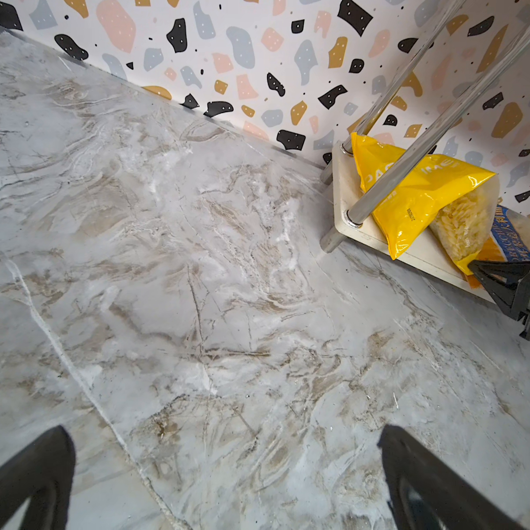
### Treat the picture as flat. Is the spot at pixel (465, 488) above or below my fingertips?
Below

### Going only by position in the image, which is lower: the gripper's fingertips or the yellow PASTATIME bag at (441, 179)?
The gripper's fingertips

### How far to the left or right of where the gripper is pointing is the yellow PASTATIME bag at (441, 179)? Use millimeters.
Right by 275 mm

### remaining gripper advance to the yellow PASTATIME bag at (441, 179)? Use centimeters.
Approximately 33.6 cm

